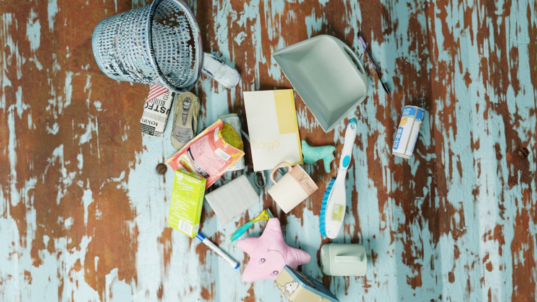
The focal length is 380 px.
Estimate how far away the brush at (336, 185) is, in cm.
99.1
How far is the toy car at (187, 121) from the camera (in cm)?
100.8
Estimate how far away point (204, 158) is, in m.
0.93
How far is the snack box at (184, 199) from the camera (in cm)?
97.0
